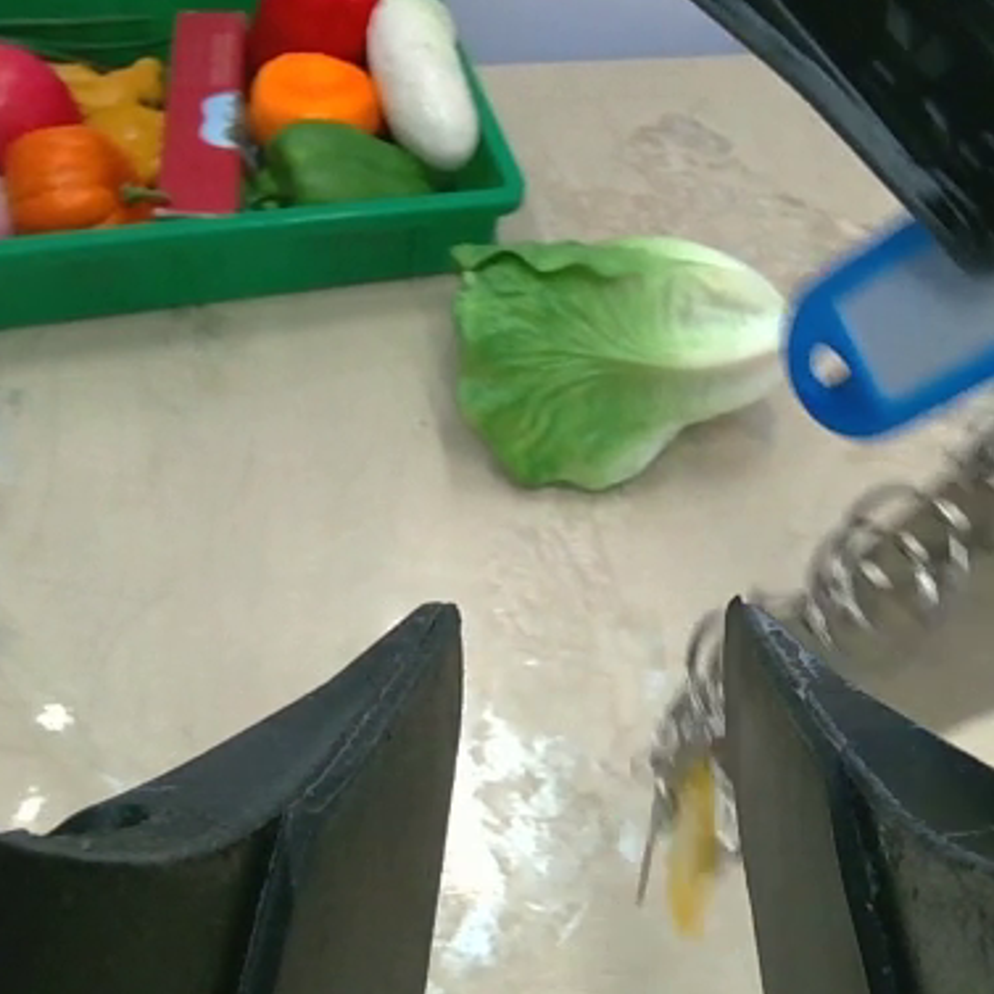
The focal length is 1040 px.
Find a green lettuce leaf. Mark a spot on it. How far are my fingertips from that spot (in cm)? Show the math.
Where the fingertips would meet: pixel (588, 623), depth ≈ 14.9 cm
Green lettuce leaf: pixel (615, 344), depth ≈ 49.2 cm
Ahead = object depth - fingertip depth = 49.2 - 14.9 = 34.3 cm
Right of the fingertips ≈ 1.0 cm
Down from the fingertips ≈ -9.1 cm
Total distance = sqrt(ahead^2 + right^2 + down^2) = sqrt(34.3^2 + 1.0^2 + (-9.1)^2) = 35.5 cm
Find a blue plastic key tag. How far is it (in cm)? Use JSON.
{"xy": [921, 330], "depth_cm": 12.0}
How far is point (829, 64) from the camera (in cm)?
10.6
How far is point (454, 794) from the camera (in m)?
0.431
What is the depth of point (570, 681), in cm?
46.9
